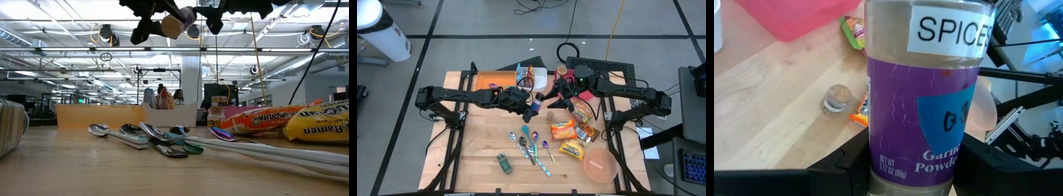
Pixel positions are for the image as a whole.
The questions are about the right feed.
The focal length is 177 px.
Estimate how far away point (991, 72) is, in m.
0.503
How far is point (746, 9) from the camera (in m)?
0.286
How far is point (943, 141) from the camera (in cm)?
6.8
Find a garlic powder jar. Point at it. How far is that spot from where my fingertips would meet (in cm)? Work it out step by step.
Where the fingertips would meet: at (906, 130), depth ≈ 11.0 cm
Garlic powder jar: at (923, 94), depth ≈ 6.0 cm
Ahead = object depth - fingertip depth = 6.0 - 11.0 = -5.0 cm
Right of the fingertips ≈ 0.2 cm
Down from the fingertips ≈ -2.1 cm
Straight-line distance = √(ahead² + right² + down²) = √((-5.0)² + 0.2² + (-2.1)²) = 5.4 cm
